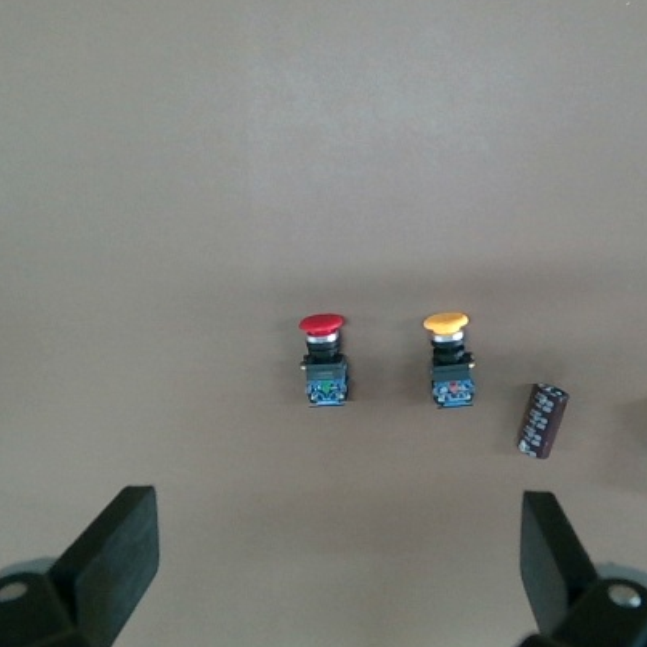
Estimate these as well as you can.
Query: In this image, how far are the gripper's fingertips from the red button seen at [323, 325]?
A: 21 inches
B: 15 inches
C: 29 inches
Result: B
Query: Before grasping the yellow-capped button seen at [443, 325], should you move the gripper right?
A: No
B: Yes
Result: B
Query: how far till the fingertips are even with the yellow-capped button seen at [443, 325]
A: 15 inches
B: 9 inches
Result: A
